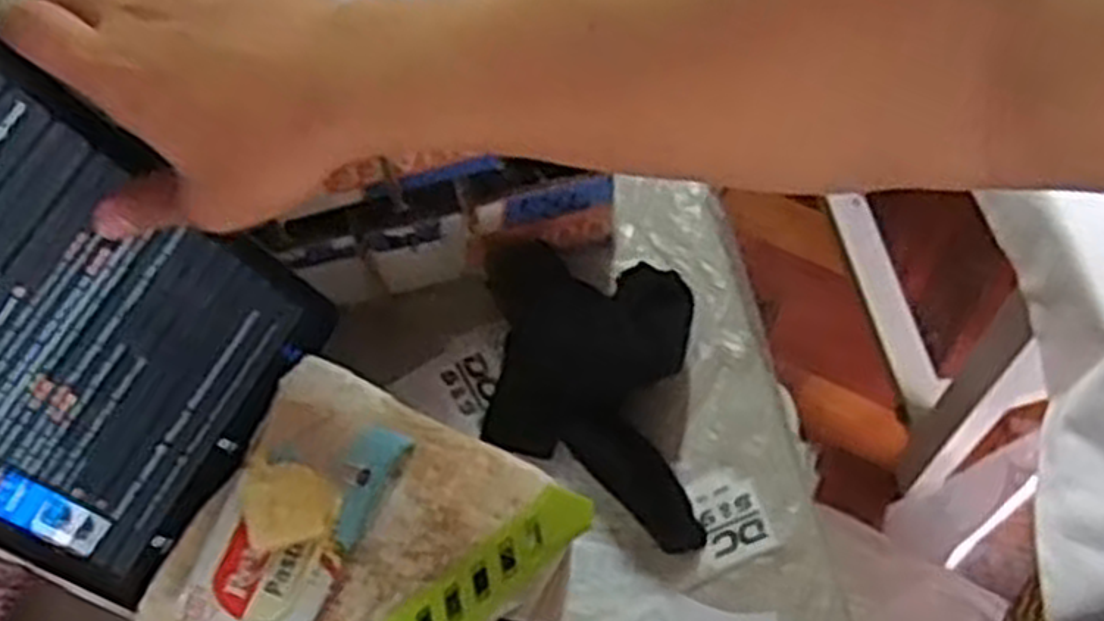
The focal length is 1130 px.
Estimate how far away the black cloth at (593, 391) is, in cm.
59.5
